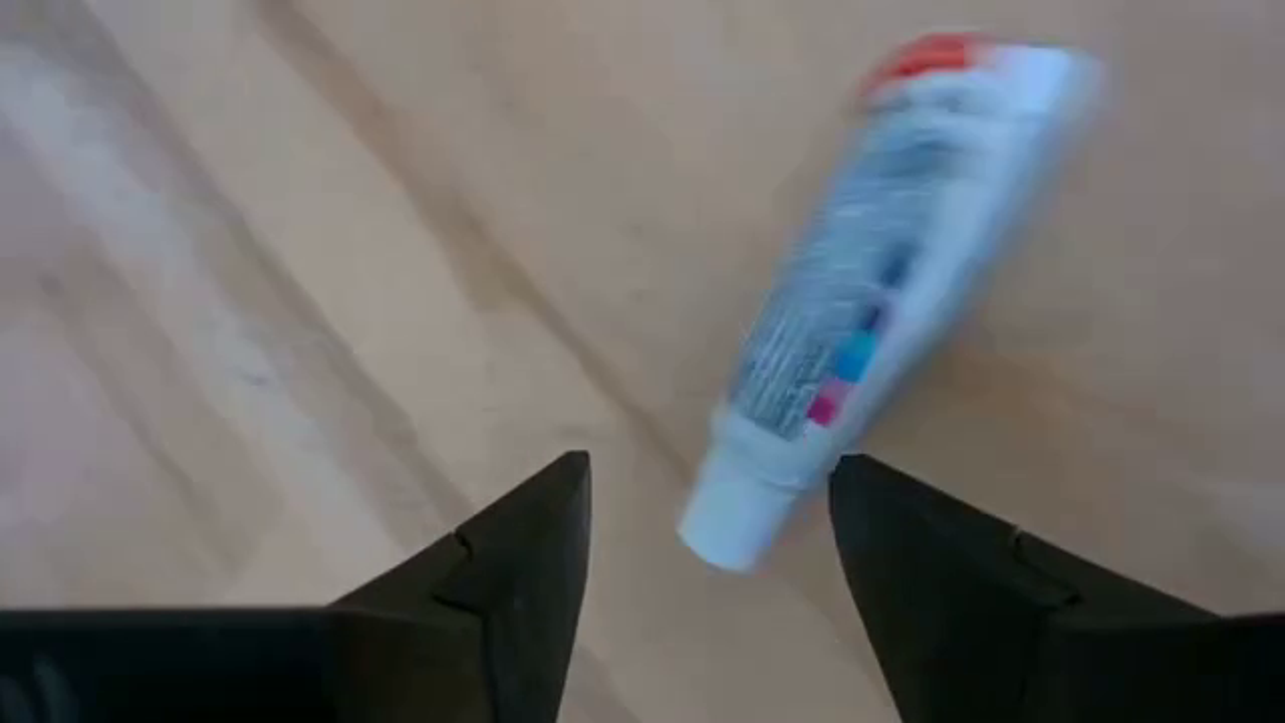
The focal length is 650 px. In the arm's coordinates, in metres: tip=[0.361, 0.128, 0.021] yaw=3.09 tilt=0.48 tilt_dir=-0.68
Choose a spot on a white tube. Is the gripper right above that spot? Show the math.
White tube: pixel (974, 101)
Spot straight below the gripper: (718, 474)
Error right in the picture ≈ 0.039 m
Error up in the picture ≈ 0.060 m
Picture right, in the arm's axes = (cos(yaw), sin(yaw)) = (cos(3.09), sin(3.09)) = (-0.999, 0.052)
Picture up, in the arm's axes = (-sin(yaw), cos(yaw)) = (-0.052, -0.999)
Move = error right × picture right + error up × picture up = 0.039 × (-0.999, 0.052) + 0.060 × (-0.052, -0.999) = (-0.042, -0.058) m
Target = tip + move = (0.361, 0.128) + (-0.042, -0.058) = (0.319, 0.070) m
Length of the move = √((-0.042)² + (-0.058)²) = 0.072 m
Lined up (within 0.02 m)? 0.072 ≥ 0.02, so no
